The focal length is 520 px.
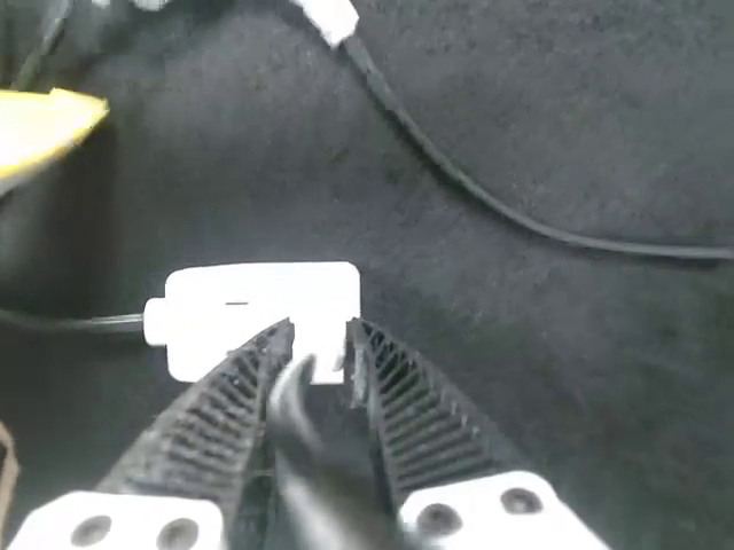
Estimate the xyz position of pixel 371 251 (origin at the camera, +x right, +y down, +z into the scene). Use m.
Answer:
(0.003, -0.004, 0.143)

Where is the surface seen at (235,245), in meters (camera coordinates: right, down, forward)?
(-0.035, -0.006, 0.145)

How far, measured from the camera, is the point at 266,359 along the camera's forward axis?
0.357ft

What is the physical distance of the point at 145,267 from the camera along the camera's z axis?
0.480 ft

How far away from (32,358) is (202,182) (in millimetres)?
71

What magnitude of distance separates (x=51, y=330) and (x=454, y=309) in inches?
4.49

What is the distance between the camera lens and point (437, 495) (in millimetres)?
76

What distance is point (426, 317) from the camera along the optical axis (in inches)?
5.62

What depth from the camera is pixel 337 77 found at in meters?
0.140

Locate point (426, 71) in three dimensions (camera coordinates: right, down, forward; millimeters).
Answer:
(17, -52, 139)

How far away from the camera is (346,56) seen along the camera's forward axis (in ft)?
0.458

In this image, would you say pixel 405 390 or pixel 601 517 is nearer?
pixel 405 390

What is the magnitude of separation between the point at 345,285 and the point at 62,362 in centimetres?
8.5

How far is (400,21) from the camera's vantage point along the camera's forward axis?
138 mm

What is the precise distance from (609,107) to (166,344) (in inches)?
5.21

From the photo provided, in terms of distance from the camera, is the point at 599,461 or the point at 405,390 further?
the point at 599,461

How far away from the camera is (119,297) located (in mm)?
147

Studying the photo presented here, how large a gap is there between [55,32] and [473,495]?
15.6 cm

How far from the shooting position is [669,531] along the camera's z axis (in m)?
0.142

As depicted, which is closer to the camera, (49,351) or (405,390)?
(405,390)

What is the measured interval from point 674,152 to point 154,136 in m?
0.139
